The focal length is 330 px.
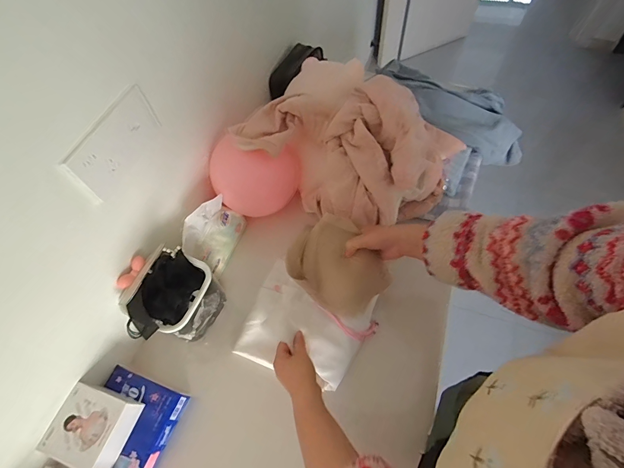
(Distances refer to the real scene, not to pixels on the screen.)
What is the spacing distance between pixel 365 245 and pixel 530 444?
393mm

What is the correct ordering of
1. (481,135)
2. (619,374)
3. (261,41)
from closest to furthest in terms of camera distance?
(619,374) → (481,135) → (261,41)

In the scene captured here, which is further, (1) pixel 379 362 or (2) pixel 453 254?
(1) pixel 379 362

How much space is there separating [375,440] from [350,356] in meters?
0.270

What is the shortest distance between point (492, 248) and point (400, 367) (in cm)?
49.6

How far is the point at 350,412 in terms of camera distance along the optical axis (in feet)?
2.560

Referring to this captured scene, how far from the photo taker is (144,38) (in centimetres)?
121.3

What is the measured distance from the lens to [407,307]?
888mm

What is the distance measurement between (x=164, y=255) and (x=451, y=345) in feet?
1.920

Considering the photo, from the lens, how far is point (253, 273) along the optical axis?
87.2 centimetres

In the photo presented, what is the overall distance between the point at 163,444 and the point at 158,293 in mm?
269

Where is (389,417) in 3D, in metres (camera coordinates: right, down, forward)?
(0.185, 0.436, 0.779)

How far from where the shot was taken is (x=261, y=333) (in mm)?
672

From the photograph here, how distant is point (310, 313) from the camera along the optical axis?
0.639 m

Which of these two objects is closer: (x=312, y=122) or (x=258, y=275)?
(x=312, y=122)

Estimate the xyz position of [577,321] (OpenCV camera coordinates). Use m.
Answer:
(0.311, 0.102, 0.384)

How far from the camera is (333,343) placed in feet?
2.053

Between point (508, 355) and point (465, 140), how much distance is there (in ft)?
1.639

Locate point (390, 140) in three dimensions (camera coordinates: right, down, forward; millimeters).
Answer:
(153, -183, 639)

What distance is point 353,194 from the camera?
65.7cm

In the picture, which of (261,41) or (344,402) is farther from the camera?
(261,41)

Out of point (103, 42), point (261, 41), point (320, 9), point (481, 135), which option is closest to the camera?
point (481, 135)

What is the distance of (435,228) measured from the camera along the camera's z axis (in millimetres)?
529
